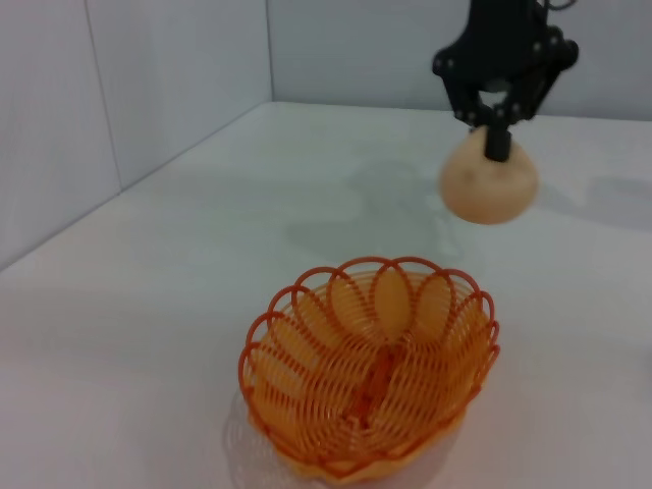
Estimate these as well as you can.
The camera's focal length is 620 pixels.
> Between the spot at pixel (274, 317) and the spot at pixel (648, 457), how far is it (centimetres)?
21.3 centimetres
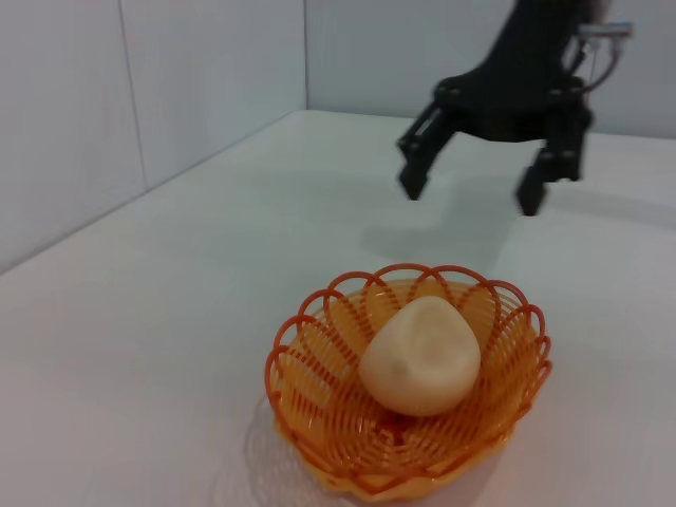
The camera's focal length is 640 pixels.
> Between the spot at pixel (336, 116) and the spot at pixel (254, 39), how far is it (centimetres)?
17.8 centimetres
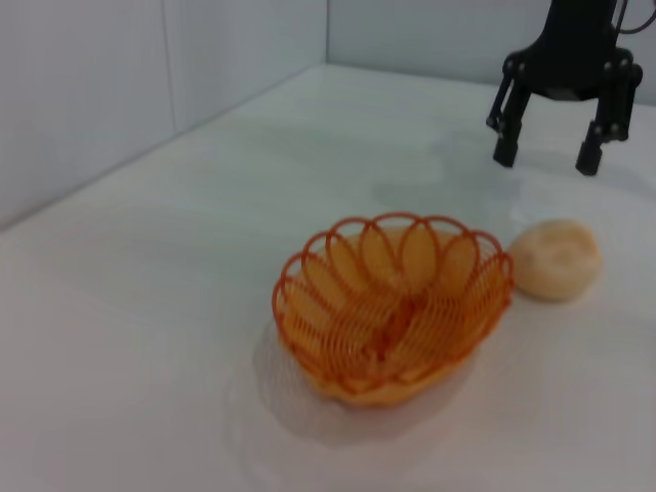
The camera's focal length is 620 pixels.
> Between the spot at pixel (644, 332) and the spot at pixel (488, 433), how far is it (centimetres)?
15.4 centimetres
